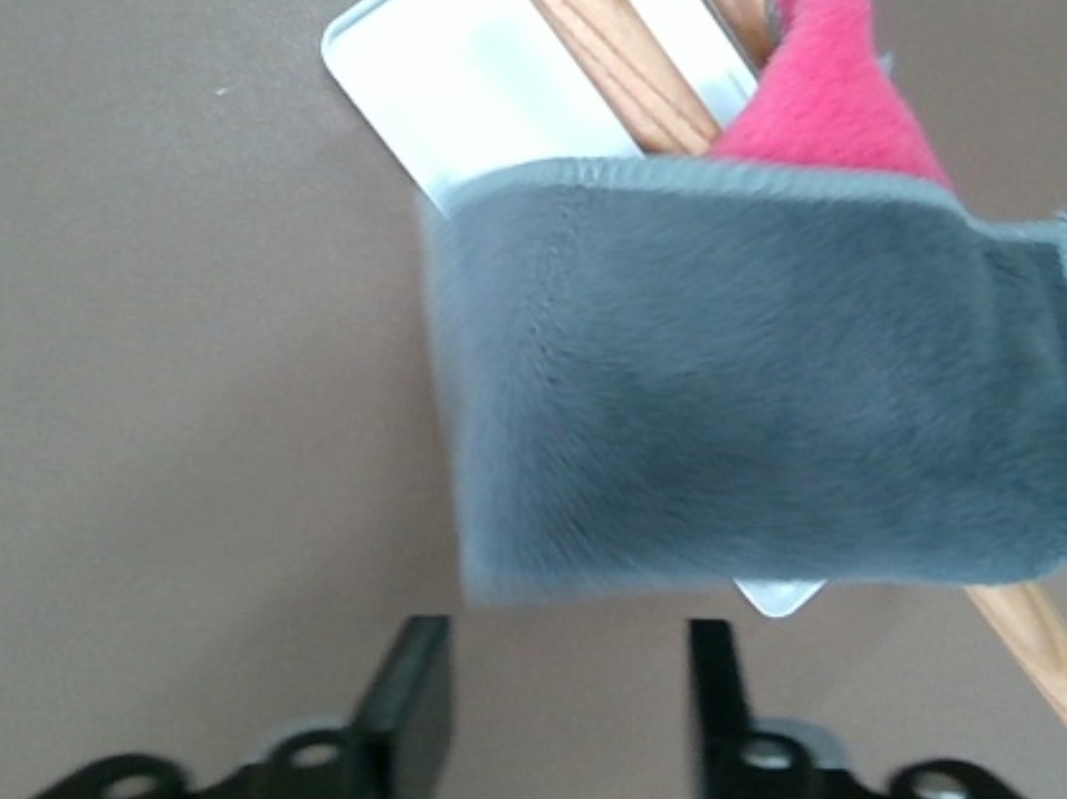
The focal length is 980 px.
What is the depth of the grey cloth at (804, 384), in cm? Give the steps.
Real span ≈ 6.9 cm
Edges: (796, 168), (812, 578)
Span in pixels = √((812 - 796)² + (578 - 168)²) = 410 px
Distance = focal length × real span / span in pixels = 980 × 6.9 / 410 = 16.5 cm
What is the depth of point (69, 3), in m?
0.269
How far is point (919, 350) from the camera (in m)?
0.162
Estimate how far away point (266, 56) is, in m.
0.283
